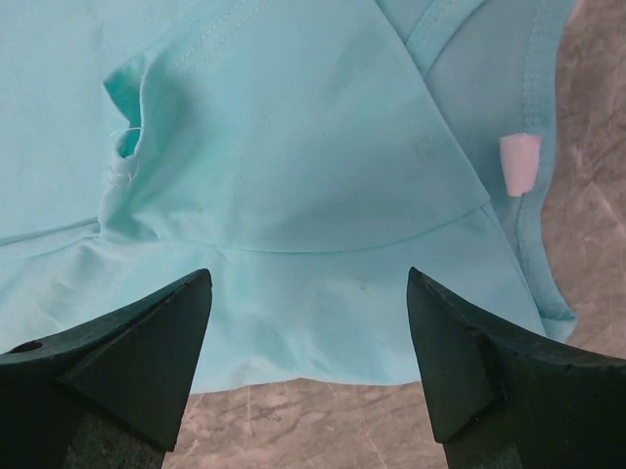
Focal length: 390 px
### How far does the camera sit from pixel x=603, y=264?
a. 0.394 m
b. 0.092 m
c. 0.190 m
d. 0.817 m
c

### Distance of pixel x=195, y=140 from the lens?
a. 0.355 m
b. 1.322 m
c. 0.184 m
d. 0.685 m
c

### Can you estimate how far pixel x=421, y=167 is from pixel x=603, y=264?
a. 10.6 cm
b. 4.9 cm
a

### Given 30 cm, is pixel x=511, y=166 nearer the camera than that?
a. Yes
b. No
a

